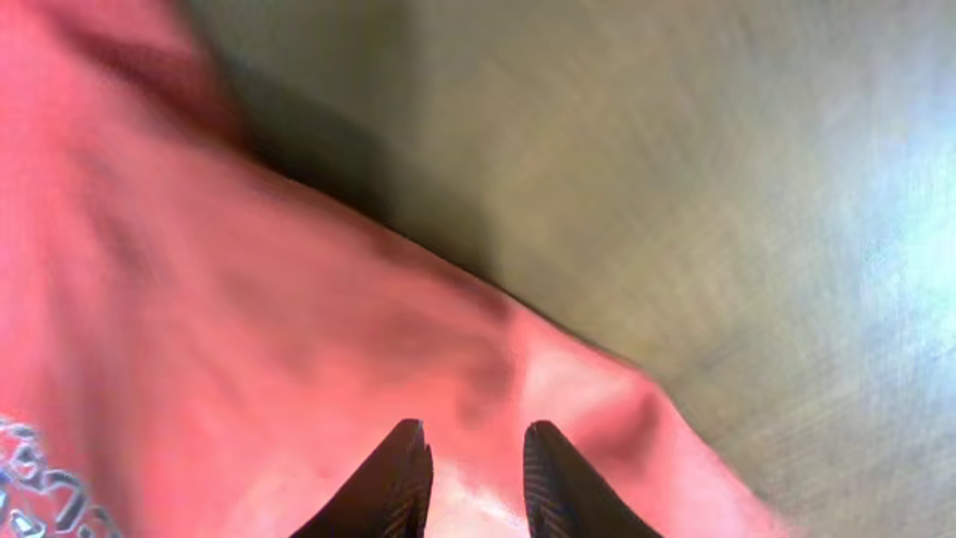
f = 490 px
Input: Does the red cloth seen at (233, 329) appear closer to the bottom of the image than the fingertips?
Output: no
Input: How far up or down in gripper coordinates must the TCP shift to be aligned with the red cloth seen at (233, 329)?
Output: 33 millimeters down
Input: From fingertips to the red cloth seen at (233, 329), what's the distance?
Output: about 141 millimeters
